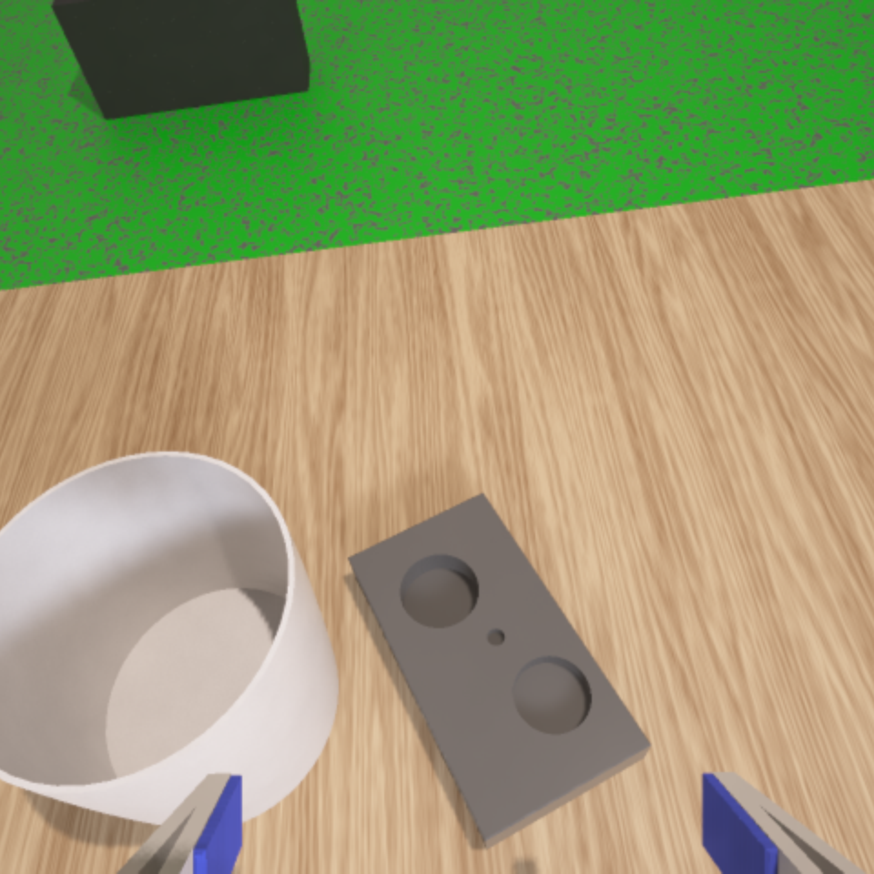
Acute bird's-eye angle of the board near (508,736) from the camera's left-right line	63°
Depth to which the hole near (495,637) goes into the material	0.003 m
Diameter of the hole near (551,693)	0.023 m
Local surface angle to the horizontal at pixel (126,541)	87°
